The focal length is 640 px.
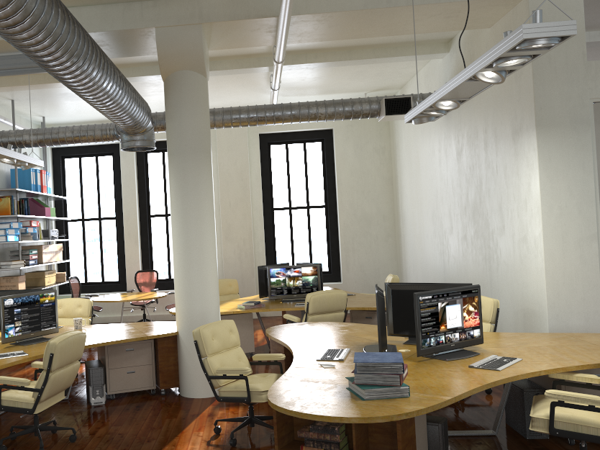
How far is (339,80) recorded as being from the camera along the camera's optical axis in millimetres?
11592

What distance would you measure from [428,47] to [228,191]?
17.7 ft

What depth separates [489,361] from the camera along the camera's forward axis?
523 centimetres

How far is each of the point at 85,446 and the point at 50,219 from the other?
7.73 m

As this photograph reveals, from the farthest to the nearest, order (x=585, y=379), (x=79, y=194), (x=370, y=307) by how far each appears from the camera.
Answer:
1. (x=79, y=194)
2. (x=370, y=307)
3. (x=585, y=379)

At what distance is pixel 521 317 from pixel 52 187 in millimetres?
10021

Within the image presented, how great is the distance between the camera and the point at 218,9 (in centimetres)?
688

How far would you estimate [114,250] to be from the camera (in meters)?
19.5

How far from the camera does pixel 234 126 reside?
32.1 ft

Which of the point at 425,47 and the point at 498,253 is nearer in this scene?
the point at 498,253

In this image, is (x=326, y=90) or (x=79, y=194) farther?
(x=79, y=194)

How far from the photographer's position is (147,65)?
9443 millimetres

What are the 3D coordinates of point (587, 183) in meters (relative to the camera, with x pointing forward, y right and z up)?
(7.13, 2.90, 0.43)

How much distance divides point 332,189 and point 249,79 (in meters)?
3.93

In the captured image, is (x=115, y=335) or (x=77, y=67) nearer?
(x=77, y=67)

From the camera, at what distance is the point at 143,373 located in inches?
284

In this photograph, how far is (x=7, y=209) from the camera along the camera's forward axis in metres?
10.3

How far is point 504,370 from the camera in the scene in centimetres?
496

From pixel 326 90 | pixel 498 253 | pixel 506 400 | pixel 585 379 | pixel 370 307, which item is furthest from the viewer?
pixel 326 90

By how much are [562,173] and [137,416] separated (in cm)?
505

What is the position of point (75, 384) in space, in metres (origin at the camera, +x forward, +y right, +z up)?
(7.82, -2.85, -2.05)

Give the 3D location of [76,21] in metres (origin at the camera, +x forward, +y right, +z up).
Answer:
(5.15, -1.87, 1.71)

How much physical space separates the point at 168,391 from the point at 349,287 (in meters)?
7.00
